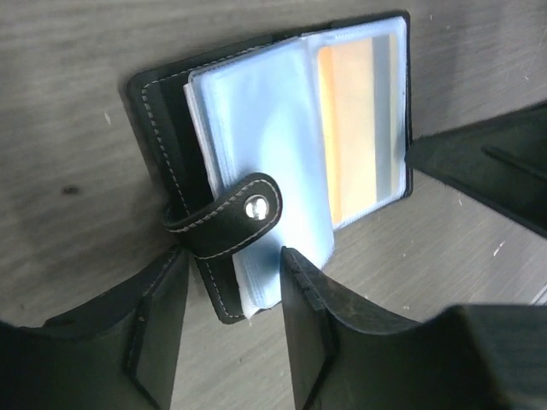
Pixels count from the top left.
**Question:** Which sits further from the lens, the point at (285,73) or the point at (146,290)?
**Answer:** The point at (285,73).

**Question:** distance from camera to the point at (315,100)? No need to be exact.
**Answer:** Around 15 centimeters.

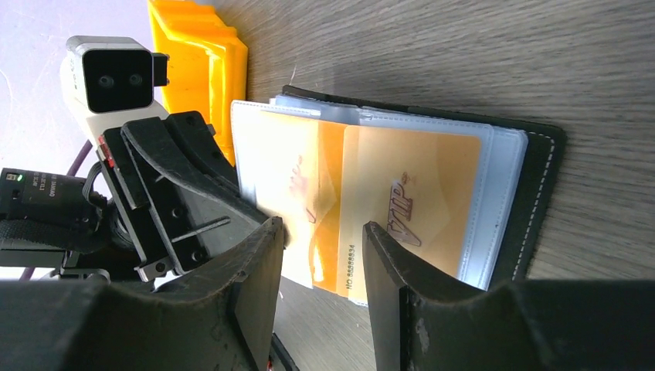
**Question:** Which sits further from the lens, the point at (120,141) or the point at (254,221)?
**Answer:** The point at (120,141).

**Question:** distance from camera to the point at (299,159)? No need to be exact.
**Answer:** Around 16 centimeters.

